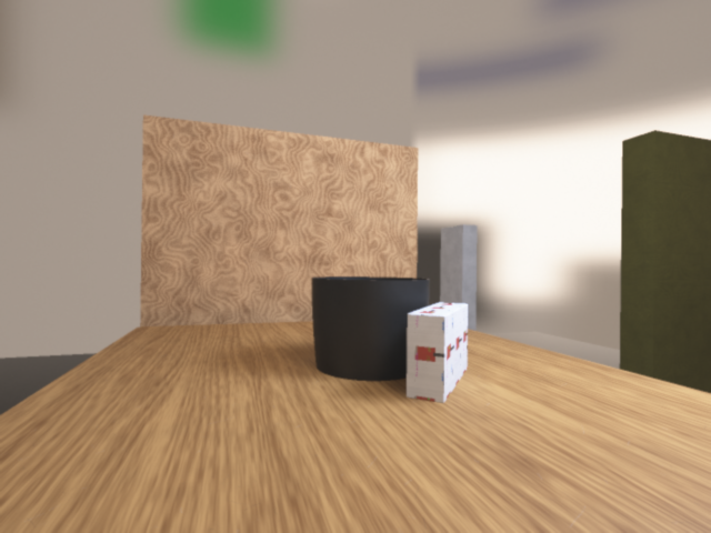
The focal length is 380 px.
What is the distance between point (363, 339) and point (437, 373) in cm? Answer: 10 cm
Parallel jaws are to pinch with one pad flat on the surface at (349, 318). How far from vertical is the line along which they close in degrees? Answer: 87 deg
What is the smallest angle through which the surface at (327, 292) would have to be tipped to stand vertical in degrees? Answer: 1 deg
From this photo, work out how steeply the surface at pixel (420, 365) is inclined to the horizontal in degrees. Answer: 90 deg
